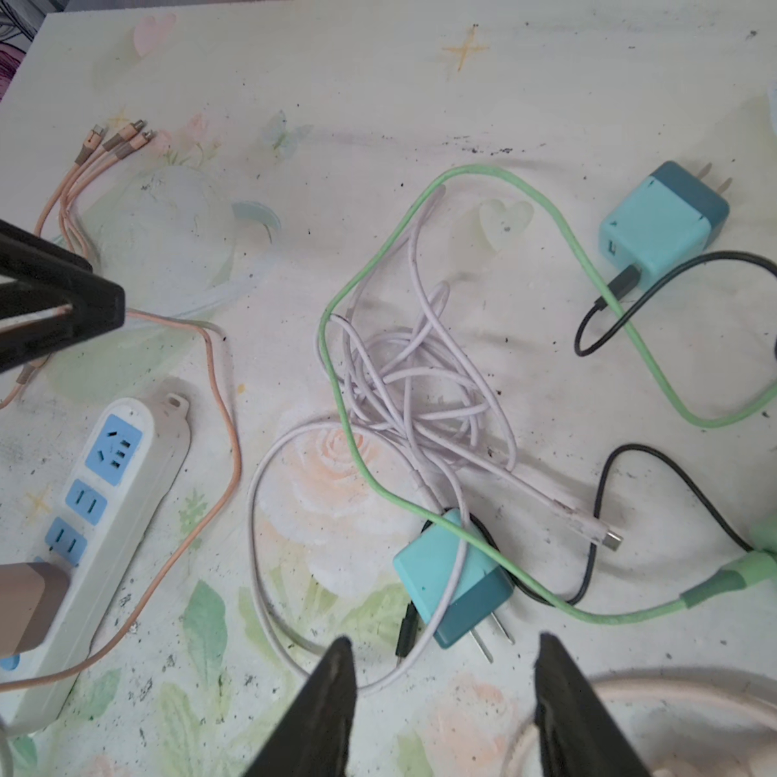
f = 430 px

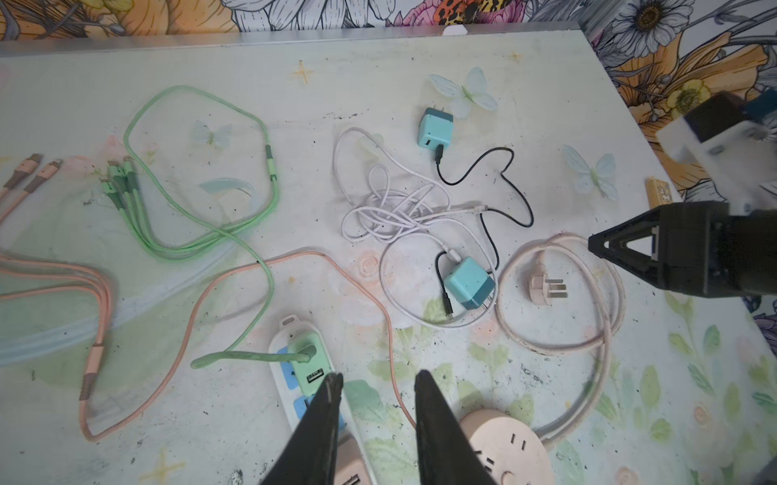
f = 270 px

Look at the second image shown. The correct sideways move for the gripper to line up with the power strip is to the right.
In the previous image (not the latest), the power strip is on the left.
